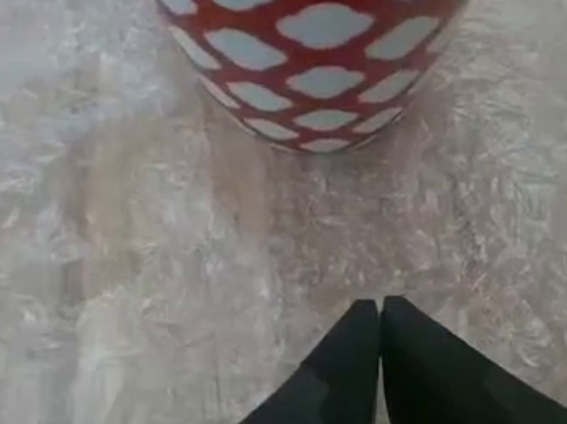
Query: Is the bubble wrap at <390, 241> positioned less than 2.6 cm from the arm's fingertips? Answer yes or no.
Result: No.
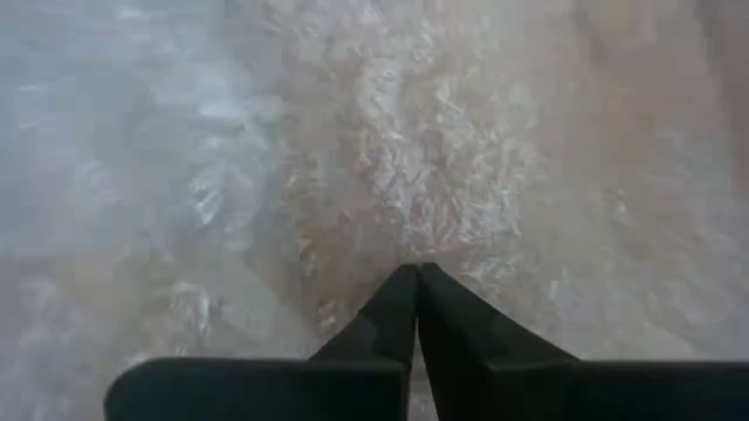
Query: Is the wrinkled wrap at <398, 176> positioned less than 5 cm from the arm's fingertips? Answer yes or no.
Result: Yes.
